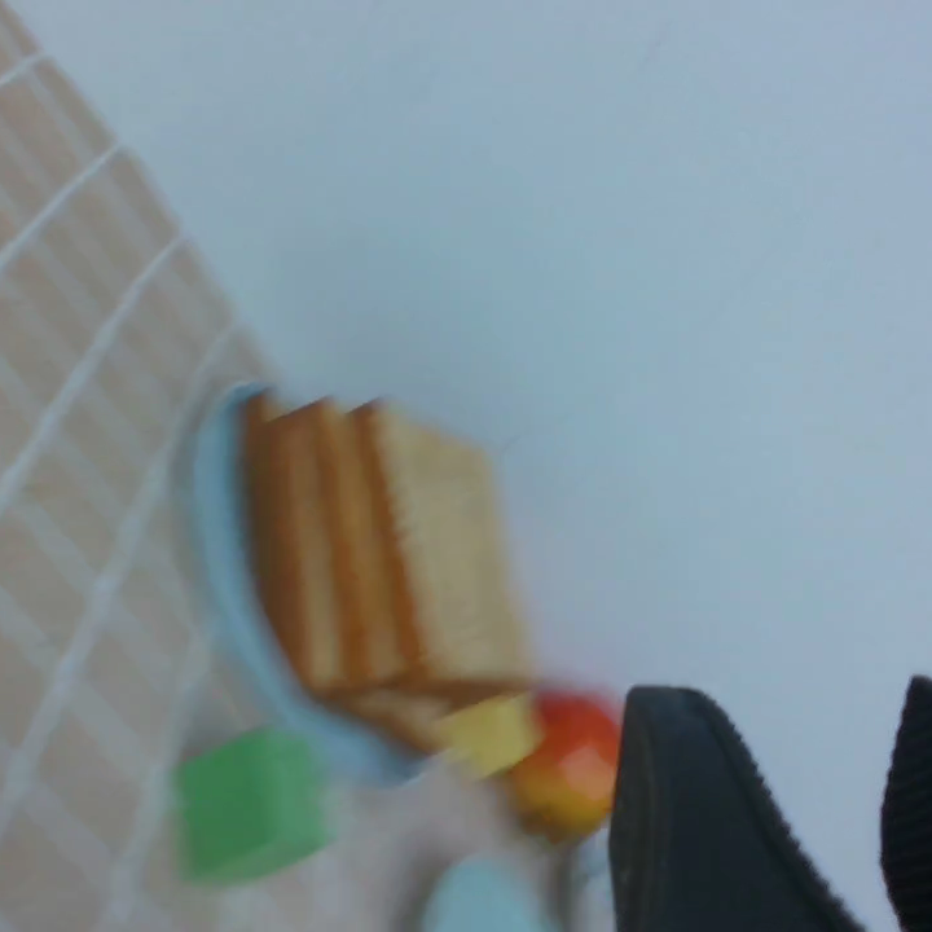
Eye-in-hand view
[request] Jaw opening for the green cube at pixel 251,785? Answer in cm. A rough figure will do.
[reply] Approximately 4 cm.
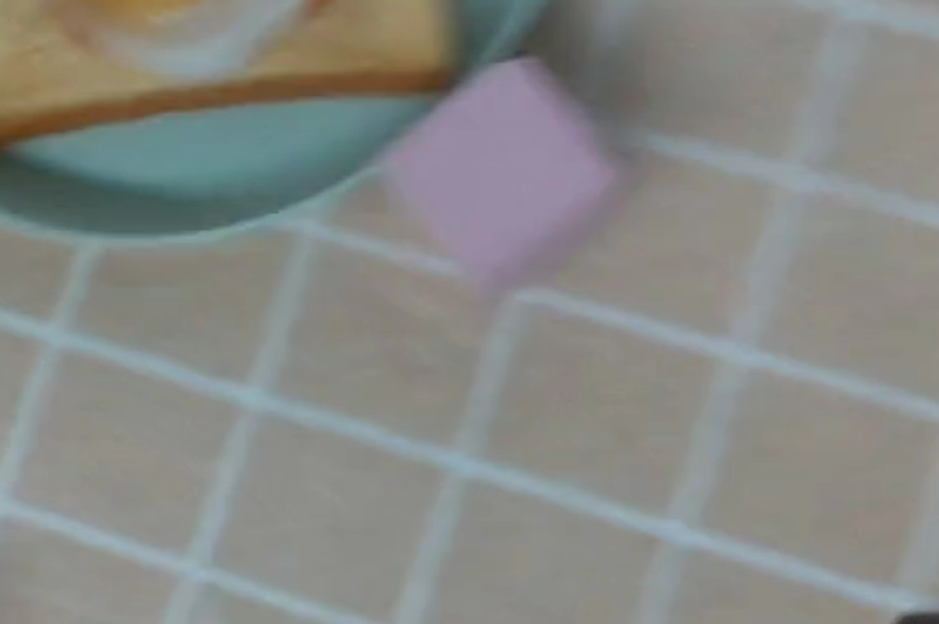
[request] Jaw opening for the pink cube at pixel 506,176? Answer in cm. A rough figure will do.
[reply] Approximately 4 cm.
